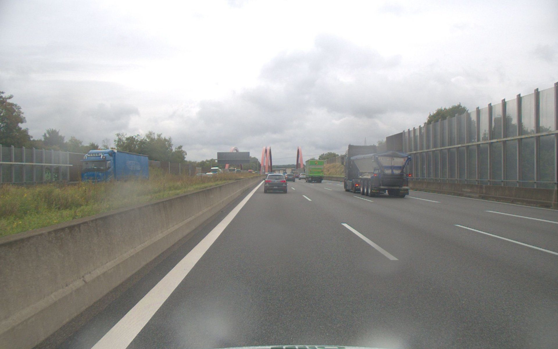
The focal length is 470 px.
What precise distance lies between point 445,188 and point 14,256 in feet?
124

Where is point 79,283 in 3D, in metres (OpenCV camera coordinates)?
(-2.27, 1.19, 5.22)

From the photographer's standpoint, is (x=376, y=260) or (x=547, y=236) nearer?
(x=376, y=260)

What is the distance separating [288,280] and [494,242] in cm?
611

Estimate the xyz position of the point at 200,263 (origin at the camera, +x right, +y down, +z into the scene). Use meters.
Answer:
(-1.41, 1.49, 7.95)

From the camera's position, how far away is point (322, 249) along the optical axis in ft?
31.0

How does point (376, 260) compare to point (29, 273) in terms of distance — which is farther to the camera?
point (376, 260)

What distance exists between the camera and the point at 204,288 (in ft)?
20.3

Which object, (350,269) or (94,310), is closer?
(94,310)

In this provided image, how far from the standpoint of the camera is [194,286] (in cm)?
638

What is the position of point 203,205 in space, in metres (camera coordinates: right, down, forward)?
(-2.52, 1.01, 14.82)

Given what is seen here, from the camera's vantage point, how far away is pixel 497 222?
15.3 m

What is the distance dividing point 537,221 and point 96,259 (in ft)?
48.6

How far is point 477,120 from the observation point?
119 ft

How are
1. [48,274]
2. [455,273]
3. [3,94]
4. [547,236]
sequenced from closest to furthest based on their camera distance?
[48,274] → [455,273] → [547,236] → [3,94]

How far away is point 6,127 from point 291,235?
56436mm

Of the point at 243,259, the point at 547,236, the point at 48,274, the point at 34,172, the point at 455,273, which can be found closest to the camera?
the point at 48,274

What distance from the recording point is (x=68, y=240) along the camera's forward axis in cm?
505

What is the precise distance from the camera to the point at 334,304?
550 centimetres

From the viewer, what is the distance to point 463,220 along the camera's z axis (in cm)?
1554

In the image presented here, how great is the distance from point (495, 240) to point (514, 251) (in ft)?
6.15

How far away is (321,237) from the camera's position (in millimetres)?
11157

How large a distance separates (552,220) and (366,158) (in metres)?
18.1
